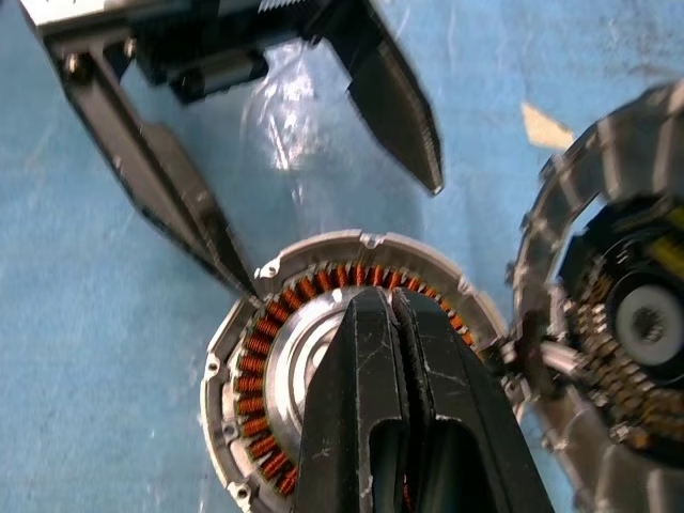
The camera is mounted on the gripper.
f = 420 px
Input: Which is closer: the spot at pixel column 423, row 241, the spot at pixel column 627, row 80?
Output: the spot at pixel column 423, row 241
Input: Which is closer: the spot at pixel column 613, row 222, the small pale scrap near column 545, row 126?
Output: the spot at pixel column 613, row 222
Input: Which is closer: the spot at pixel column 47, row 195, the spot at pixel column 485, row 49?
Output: the spot at pixel column 47, row 195
